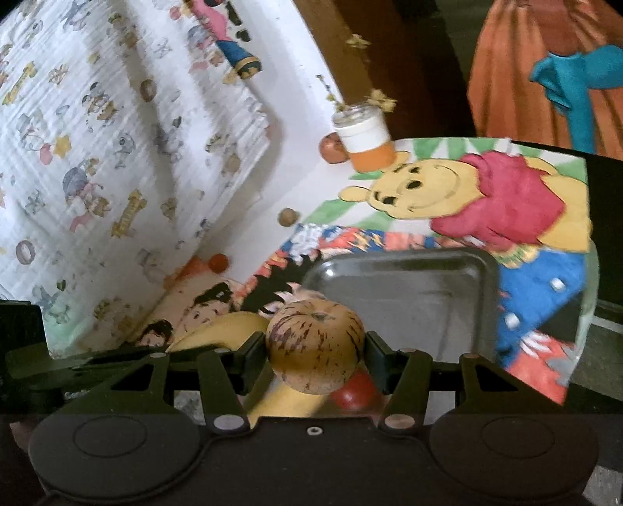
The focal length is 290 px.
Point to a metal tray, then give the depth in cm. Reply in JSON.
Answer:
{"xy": [409, 288], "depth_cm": 26.2}

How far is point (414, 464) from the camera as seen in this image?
0.044 meters

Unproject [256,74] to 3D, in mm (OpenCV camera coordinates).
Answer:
(-107, -357, 441)

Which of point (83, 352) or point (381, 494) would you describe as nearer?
point (381, 494)

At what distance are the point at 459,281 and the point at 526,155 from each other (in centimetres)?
26.1

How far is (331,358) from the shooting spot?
12.0 cm

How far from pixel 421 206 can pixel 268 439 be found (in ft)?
1.160

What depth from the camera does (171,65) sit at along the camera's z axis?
0.327m

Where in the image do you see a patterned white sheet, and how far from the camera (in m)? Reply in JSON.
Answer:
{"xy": [97, 164], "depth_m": 0.296}

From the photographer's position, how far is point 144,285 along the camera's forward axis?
0.393 meters

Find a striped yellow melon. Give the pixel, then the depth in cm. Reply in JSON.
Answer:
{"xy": [316, 346], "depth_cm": 12.1}

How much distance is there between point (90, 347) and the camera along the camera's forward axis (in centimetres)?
34.1

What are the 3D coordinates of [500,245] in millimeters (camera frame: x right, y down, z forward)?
(172, -22, 231)

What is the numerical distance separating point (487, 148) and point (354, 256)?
27.9 centimetres

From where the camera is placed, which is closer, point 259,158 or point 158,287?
point 158,287

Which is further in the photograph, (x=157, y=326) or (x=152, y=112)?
(x=157, y=326)

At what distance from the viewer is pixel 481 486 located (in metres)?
0.034

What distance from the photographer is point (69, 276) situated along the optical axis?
0.998 feet

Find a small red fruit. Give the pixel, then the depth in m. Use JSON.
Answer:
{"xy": [356, 391], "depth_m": 0.194}

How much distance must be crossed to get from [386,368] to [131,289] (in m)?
0.408

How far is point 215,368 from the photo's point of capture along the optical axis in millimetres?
80
